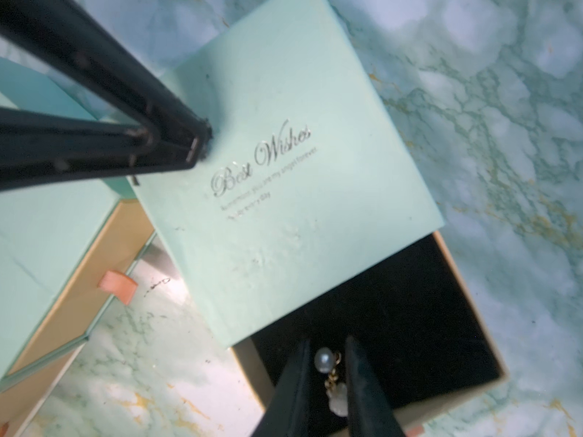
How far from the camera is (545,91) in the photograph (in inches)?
3.81

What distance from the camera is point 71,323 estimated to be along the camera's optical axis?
126mm

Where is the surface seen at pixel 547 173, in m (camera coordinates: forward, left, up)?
(0.099, -0.119, 0.019)

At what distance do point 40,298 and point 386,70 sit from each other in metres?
0.168

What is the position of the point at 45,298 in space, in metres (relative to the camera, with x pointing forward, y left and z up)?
(0.106, 0.093, -0.028)

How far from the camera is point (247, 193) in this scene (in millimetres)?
89

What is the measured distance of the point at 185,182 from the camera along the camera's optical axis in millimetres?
93

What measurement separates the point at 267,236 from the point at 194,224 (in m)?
0.027

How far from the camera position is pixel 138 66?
0.067 m

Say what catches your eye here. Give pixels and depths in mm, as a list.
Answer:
- pearl earring (324, 357): 95 mm
- mint jewelry box (278, 212): 88 mm
- open drawer (429, 321): 85 mm

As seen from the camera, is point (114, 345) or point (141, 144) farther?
point (114, 345)

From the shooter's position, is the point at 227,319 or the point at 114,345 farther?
the point at 114,345

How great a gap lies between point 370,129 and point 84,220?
109 millimetres

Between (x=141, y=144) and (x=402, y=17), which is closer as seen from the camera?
(x=141, y=144)

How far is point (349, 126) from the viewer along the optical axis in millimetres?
81

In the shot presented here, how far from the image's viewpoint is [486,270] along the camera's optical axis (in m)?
0.107

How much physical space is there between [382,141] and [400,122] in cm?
4.1

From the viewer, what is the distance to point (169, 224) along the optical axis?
9.5 cm
